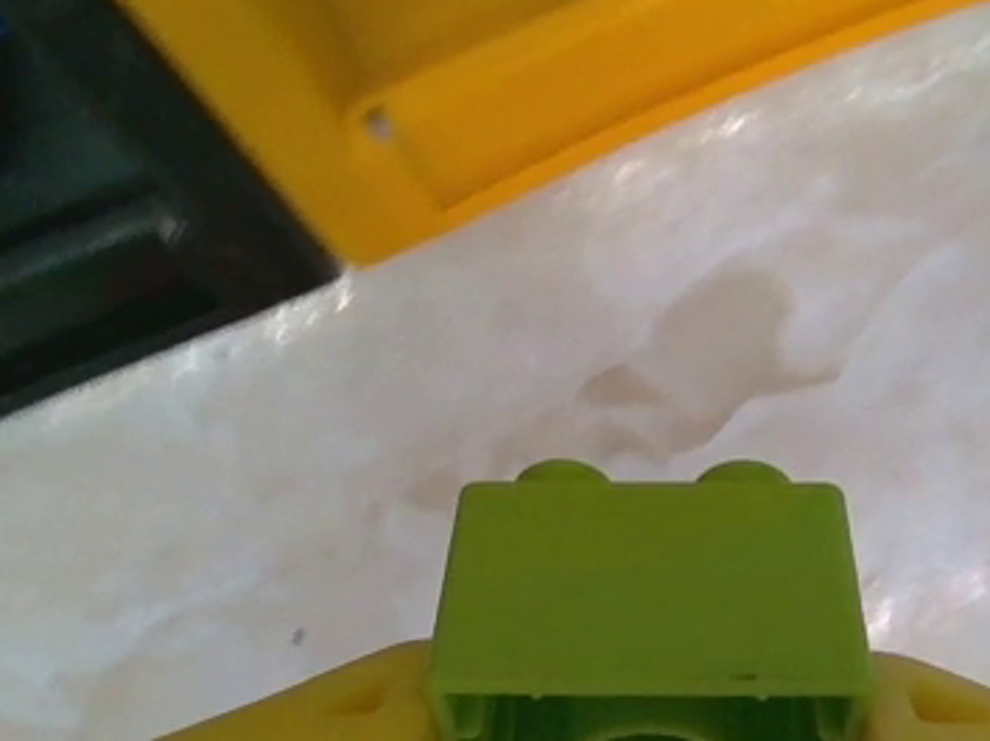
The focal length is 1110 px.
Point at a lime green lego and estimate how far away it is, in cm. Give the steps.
Pixel: (650, 664)
Edge pixels: (432, 675), (871, 675)
Size in pixels = 871 - 432 = 439 px
Physical size ≈ 3.2 cm
Depth = focal length · physical size / size in pixels = 1110 · 3.2 / 439 = 8.1 cm
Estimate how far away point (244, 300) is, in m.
0.150
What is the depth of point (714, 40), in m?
0.149
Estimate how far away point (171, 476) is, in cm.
18.9
